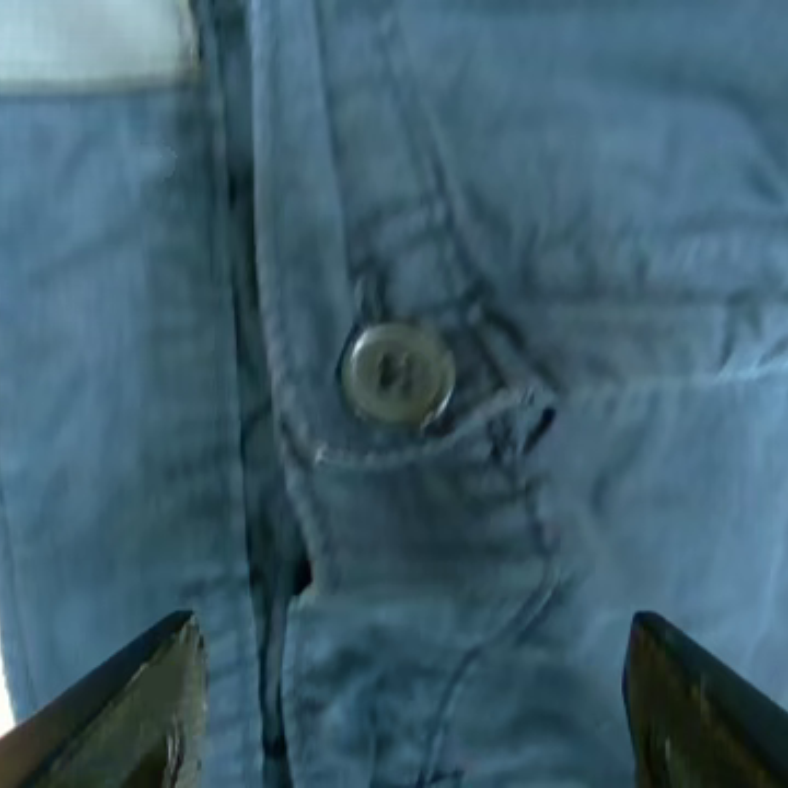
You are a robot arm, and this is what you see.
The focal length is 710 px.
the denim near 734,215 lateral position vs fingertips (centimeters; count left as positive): -6.7
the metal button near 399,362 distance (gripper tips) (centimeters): 5.1
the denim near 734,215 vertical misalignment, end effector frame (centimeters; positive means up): 4.0
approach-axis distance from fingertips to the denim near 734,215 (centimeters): 8.2
